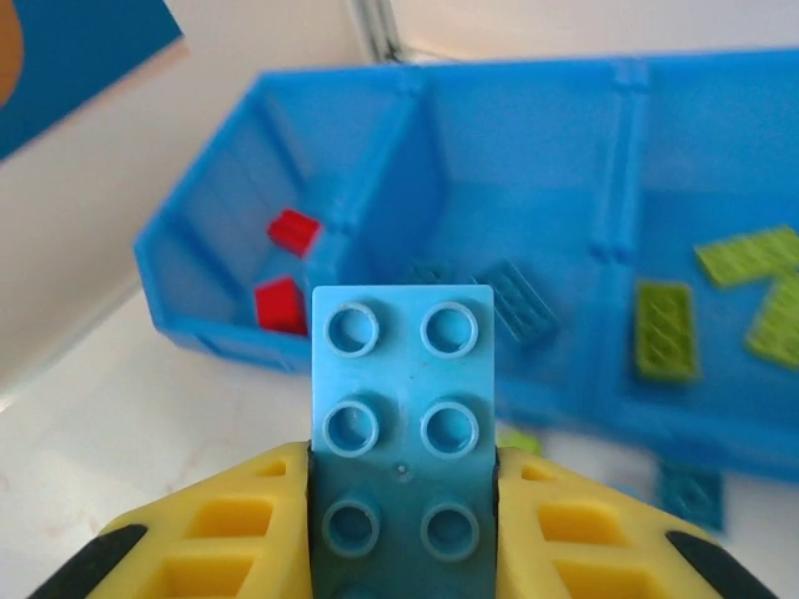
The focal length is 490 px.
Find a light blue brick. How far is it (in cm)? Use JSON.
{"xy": [403, 448], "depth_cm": 8.2}
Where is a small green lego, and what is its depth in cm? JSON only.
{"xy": [667, 356], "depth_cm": 29.7}
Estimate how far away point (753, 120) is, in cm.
32.3
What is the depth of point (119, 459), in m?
0.373
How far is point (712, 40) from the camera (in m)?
0.401
